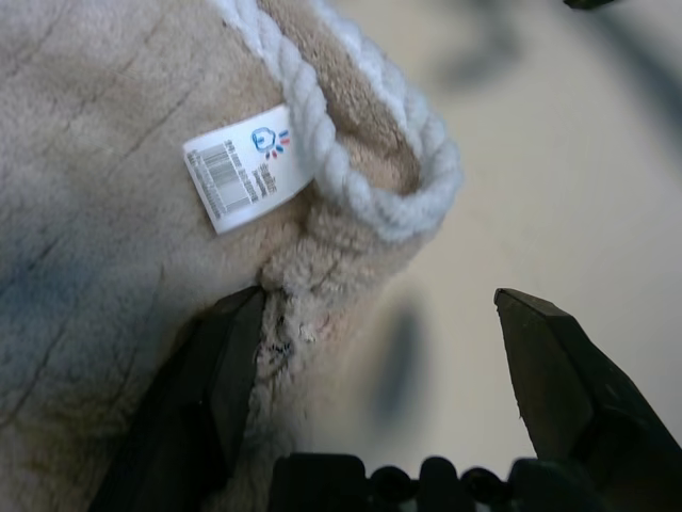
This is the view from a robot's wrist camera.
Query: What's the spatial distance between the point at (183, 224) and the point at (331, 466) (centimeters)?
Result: 7.2
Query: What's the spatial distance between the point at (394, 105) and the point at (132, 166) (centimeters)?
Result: 6.9
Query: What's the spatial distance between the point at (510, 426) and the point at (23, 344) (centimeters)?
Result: 15.8
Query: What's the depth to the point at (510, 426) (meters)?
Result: 0.161
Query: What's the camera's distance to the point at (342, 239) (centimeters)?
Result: 10.8
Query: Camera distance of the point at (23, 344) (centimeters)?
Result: 8.7
